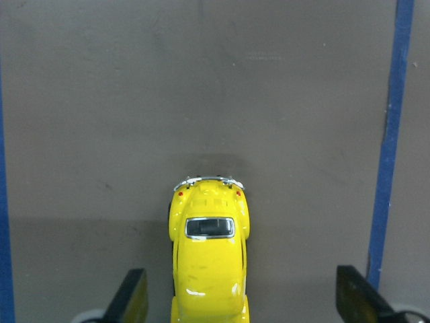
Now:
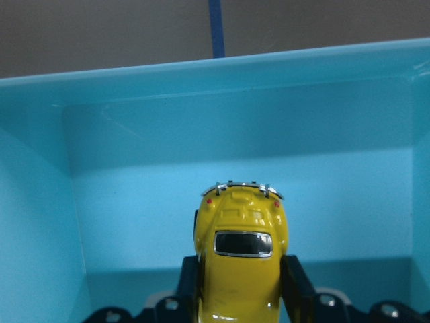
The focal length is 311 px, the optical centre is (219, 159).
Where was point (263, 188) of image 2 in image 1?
moved
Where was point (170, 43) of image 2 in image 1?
out of view
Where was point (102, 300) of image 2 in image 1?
out of view
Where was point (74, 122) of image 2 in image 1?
out of view
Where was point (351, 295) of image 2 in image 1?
out of view
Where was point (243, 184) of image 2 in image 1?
moved
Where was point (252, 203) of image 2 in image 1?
moved
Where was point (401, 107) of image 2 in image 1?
out of view
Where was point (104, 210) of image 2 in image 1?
out of view
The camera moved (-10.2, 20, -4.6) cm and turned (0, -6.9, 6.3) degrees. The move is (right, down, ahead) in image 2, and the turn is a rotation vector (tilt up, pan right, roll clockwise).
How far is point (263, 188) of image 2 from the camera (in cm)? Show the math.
Same point in image 1: it moved, so can't triangulate
Depth ≈ 15.6 cm
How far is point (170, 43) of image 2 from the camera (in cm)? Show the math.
Same point in image 1: out of view, so can't triangulate
Depth ≈ 26.1 cm
